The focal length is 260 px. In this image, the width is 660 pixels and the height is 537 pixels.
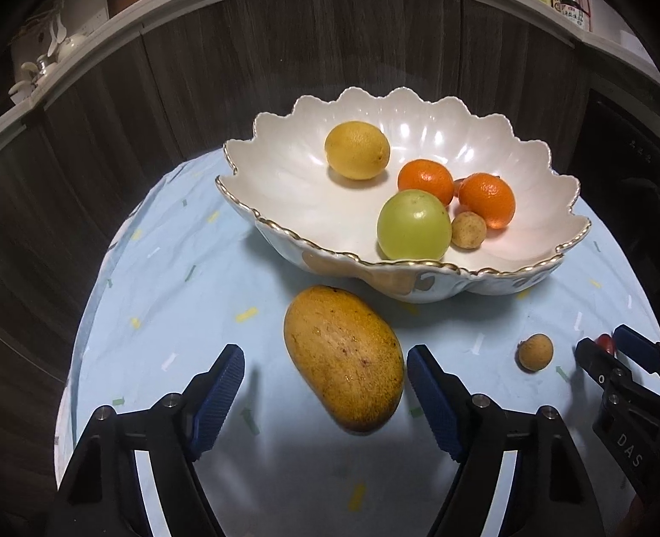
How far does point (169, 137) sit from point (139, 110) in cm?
9.9

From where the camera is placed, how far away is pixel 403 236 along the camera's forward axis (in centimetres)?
14.3

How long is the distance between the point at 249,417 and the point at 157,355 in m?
0.077

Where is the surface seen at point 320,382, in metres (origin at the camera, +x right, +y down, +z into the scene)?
(-0.004, 0.050, 0.107)

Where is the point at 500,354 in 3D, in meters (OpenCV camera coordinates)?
(0.101, 0.049, 0.125)

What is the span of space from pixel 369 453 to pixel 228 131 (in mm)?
540

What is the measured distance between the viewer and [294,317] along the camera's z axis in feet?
0.397

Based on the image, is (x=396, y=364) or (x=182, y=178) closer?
(x=396, y=364)

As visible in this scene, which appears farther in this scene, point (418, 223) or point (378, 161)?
point (378, 161)

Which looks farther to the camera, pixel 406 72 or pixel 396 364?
pixel 406 72

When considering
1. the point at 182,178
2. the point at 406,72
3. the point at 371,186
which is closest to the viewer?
the point at 371,186

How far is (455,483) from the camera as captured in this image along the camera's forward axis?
0.043 metres

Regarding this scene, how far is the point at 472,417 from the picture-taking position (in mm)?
63

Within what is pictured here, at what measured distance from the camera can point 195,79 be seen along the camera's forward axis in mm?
341

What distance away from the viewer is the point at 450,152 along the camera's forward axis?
0.805ft

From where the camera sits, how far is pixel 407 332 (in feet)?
0.464

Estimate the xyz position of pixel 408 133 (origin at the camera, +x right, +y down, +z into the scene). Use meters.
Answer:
(0.088, -0.152, 0.259)

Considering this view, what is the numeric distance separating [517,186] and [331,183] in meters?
0.178

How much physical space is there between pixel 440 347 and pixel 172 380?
0.159 m

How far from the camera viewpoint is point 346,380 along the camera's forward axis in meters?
0.103

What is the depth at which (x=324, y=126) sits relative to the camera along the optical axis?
25.1 centimetres

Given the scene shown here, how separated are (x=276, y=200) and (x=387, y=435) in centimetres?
17.3

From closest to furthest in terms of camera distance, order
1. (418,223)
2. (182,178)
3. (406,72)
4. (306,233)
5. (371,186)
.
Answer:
(418,223)
(306,233)
(371,186)
(182,178)
(406,72)
